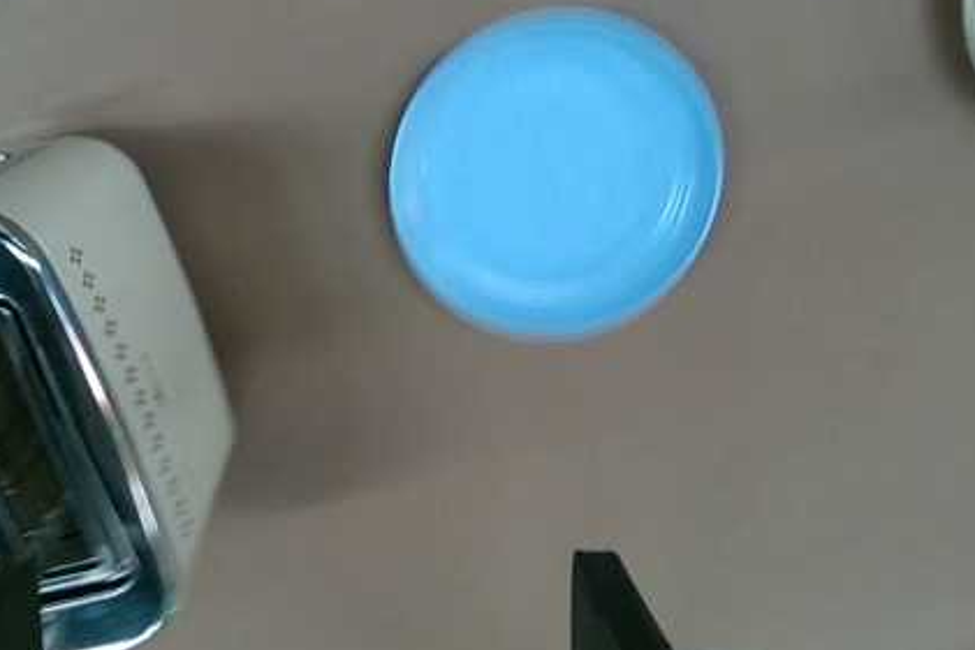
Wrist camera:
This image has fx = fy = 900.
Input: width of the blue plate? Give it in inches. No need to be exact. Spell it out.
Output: Eight inches.
